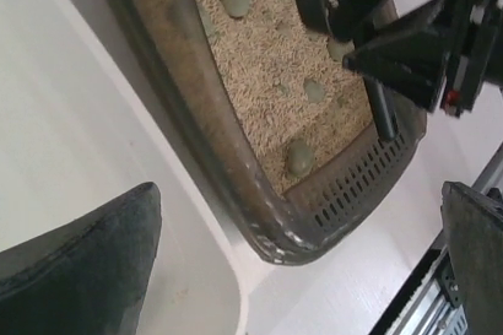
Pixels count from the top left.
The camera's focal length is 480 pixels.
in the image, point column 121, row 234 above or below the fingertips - below
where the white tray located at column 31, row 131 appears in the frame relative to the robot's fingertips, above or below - above
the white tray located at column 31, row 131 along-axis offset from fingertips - 13.8 cm
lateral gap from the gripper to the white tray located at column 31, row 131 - left by 19.4 cm
